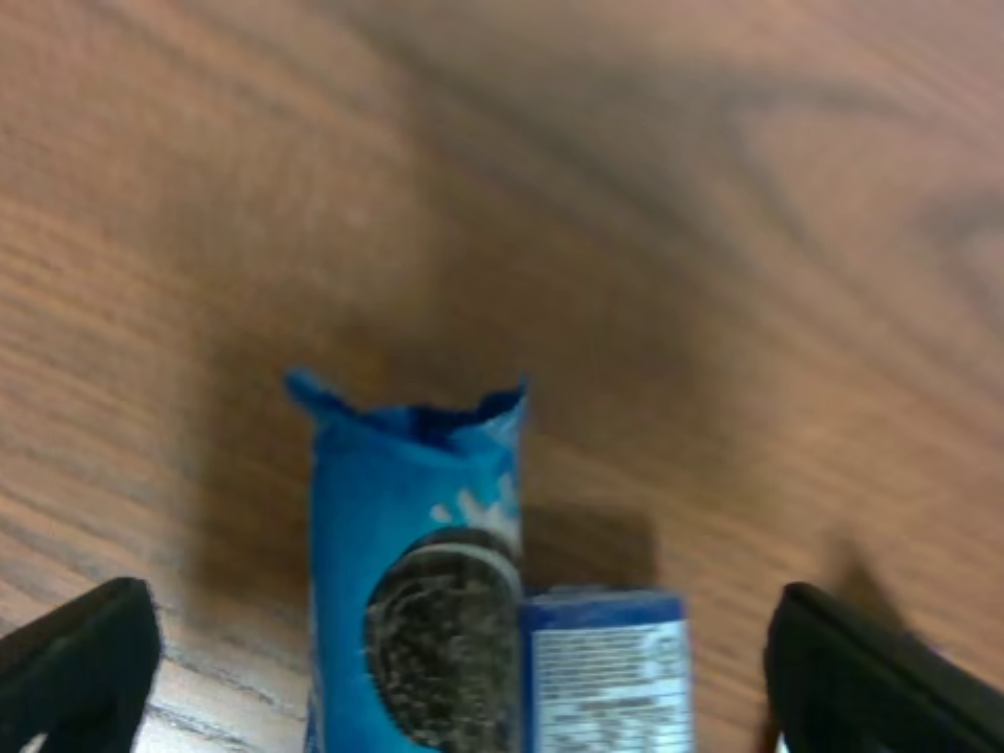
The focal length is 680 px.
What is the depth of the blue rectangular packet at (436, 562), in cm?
12.9
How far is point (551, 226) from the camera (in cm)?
18.4
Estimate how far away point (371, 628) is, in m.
0.121
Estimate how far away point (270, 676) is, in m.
0.152
